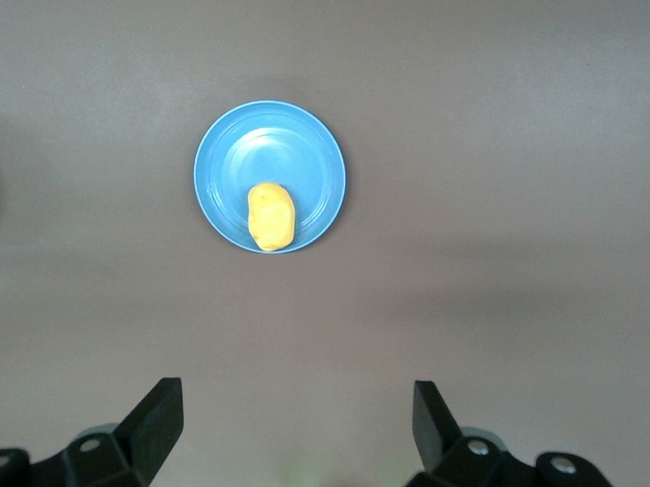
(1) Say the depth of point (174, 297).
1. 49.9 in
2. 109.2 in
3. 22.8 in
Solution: 3
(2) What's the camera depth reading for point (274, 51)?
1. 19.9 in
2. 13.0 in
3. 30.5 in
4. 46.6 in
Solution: 1
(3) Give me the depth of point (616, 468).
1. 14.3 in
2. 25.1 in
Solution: 2
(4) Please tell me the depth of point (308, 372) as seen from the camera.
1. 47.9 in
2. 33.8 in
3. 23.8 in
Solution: 3
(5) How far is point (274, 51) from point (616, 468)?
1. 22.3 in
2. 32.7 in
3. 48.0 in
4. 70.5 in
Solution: 2
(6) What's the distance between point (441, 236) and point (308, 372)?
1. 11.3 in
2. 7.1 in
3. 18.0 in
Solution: 1
